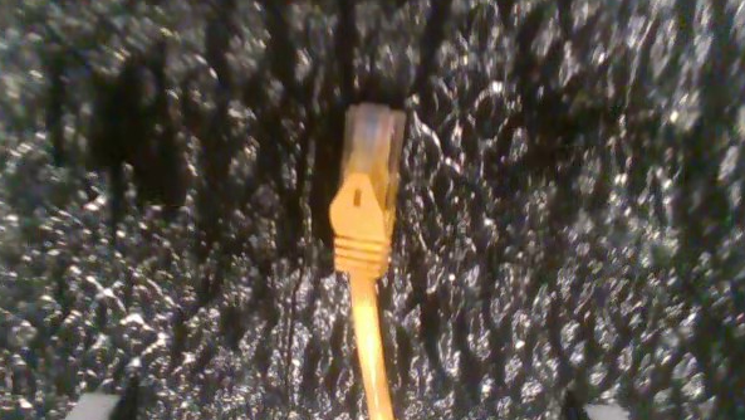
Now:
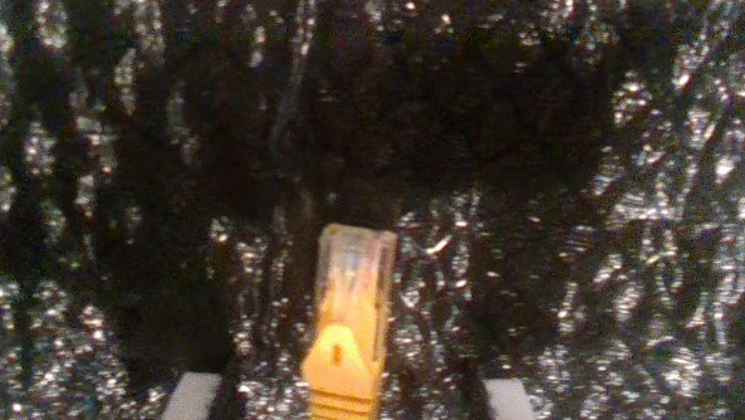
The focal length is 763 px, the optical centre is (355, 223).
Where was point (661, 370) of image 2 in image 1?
[617, 244]
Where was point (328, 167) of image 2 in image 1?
[355, 51]
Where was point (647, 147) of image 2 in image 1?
[600, 46]
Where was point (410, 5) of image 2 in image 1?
out of view
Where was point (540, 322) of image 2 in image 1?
[519, 195]
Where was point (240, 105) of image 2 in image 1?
out of view
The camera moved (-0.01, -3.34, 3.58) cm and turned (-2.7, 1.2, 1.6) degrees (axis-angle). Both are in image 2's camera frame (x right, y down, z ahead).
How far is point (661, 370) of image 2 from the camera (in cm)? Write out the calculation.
Match in image 1: (617, 244)
Lens distortion: small
With the camera's turn undone = (617, 244) rotated by (2.7, -1.2, -1.6) degrees = (599, 201)
Disparity in y = 201 - 370 = -169 px
Pixels from centre = 201 - 223 = -22 px
Depth = (focal length * move down - pixels from centre * move ahead) / disparity = (763 * (-3.34) - (-22) * 3.58) / (-169) = (-2548.42 - (-78.76)) / (-169) = -2469.66 / (-169) = 14.6 cm
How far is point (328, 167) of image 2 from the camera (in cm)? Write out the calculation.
Match in image 1: (355, 51)
Lens distortion: small
With the camera's turn undone = (355, 51) rotated by (2.7, -1.2, -1.6) degrees = (334, 13)
Disparity in y = 13 - 167 = -154 px
Pixels from centre = 13 - 223 = -210 px
Depth = (focal length * move down - pixels from centre * move ahead) / disparity = (763 * (-3.34) - (-210) * 3.58) / (-154) = (-2548.42 - (-751.8)) / (-154) = -1796.62 / (-154) = 11.7 cm
